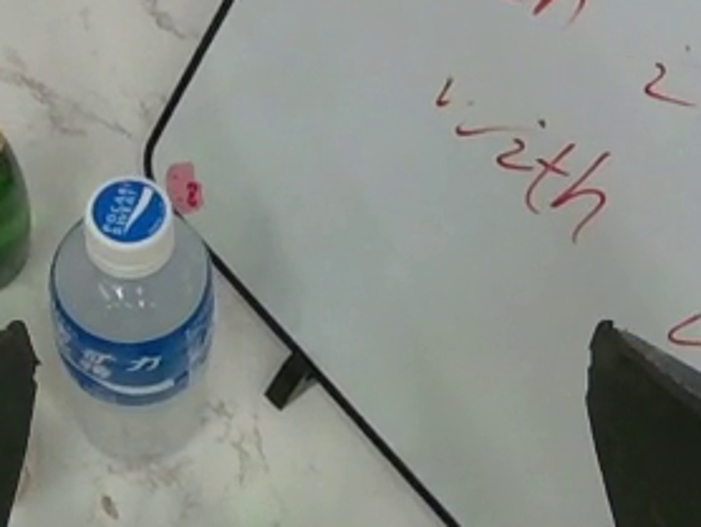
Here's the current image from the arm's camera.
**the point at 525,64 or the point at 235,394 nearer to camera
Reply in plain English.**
Going with the point at 525,64.

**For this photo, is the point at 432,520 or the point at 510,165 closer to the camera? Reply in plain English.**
The point at 510,165, by the look of it.

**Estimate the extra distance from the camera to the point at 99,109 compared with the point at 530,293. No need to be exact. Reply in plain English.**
My estimate is 15 centimetres.

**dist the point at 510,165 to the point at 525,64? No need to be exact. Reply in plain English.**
Roughly 4 centimetres.

